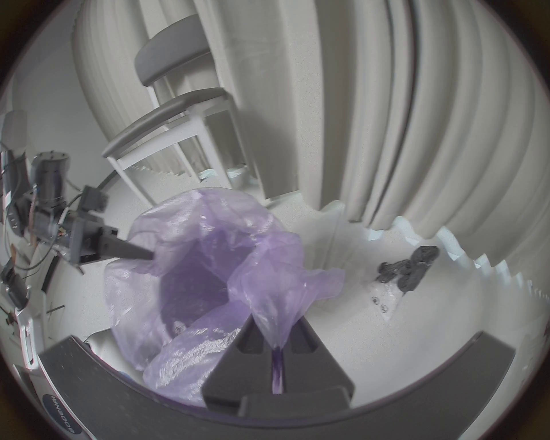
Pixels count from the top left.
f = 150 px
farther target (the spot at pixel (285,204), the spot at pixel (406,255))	The spot at pixel (285,204)
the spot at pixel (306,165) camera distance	17.4 inches
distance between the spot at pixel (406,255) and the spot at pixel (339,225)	10.1 inches
